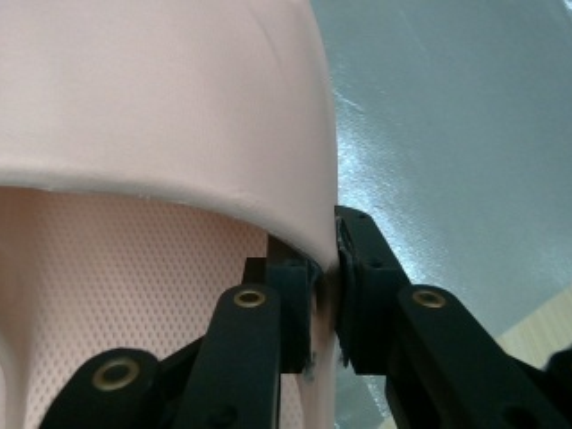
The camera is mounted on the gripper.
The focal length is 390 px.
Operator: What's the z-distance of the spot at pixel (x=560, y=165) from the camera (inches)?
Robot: The z-distance from the camera to the spot at pixel (x=560, y=165) is 14.9 inches.
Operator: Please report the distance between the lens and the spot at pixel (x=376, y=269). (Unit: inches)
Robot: Seen from the camera, the spot at pixel (x=376, y=269) lies at a depth of 3.0 inches.
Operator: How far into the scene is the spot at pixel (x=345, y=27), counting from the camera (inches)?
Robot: The depth of the spot at pixel (x=345, y=27) is 13.9 inches.
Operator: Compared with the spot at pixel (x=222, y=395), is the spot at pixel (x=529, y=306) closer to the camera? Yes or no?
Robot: no
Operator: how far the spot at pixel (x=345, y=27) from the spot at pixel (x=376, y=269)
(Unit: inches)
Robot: The distance from the spot at pixel (x=345, y=27) to the spot at pixel (x=376, y=269) is 13.1 inches.
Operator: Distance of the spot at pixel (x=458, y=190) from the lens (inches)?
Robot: The spot at pixel (x=458, y=190) appears at a camera distance of 13.7 inches.
